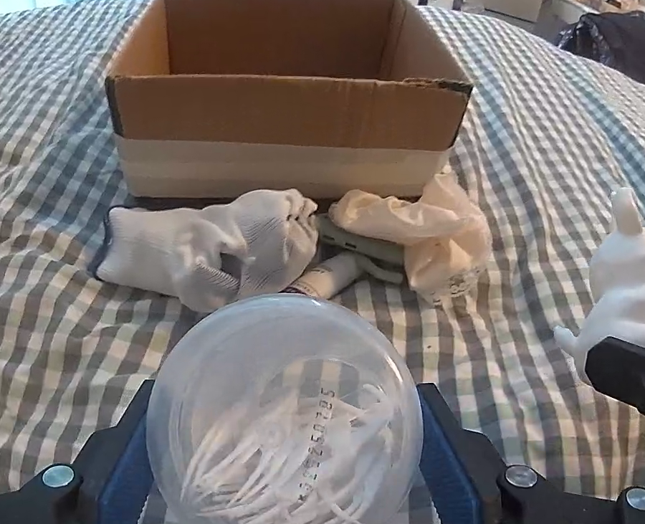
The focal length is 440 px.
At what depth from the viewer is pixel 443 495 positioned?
0.273 feet

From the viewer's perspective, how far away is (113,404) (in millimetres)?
183

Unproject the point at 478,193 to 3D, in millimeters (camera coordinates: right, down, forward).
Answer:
(125, -55, 335)

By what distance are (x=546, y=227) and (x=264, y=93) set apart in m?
0.220

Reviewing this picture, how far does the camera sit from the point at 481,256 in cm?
24.6

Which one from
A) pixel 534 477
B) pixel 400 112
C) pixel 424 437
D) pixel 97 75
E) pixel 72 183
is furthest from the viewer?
pixel 97 75

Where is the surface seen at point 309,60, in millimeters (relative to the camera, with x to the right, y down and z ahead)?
(-10, -196, 398)

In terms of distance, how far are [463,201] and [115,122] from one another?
0.208 metres

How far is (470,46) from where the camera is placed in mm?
520

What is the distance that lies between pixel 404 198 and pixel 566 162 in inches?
7.58

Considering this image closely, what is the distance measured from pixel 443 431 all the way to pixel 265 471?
41mm

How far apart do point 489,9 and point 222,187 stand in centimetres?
196.0

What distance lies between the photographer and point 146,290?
9.59 inches

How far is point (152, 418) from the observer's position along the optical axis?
8.8 centimetres

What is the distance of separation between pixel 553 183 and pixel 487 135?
0.083 meters

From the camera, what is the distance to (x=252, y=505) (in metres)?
0.077

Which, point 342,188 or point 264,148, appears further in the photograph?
point 342,188

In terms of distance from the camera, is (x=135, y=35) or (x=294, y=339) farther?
(x=135, y=35)

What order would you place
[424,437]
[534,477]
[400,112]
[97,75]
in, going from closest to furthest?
[534,477]
[424,437]
[400,112]
[97,75]

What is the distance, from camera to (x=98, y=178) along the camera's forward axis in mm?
304

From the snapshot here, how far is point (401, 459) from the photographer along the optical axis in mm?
89

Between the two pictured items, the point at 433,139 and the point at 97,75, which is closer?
the point at 433,139

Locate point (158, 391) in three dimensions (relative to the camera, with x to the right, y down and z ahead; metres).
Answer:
(-0.037, 0.029, 0.092)
